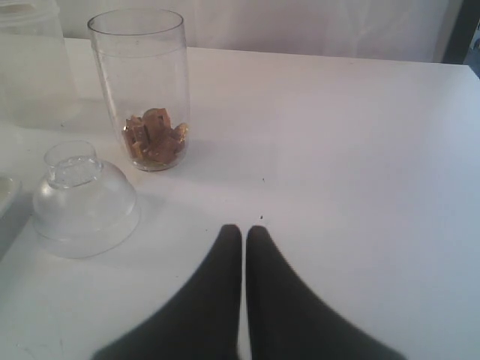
| hand move to the lid at pixel (x=17, y=13) | left: 245 millimetres, up: 88 millimetres, forward: 352 millimetres |
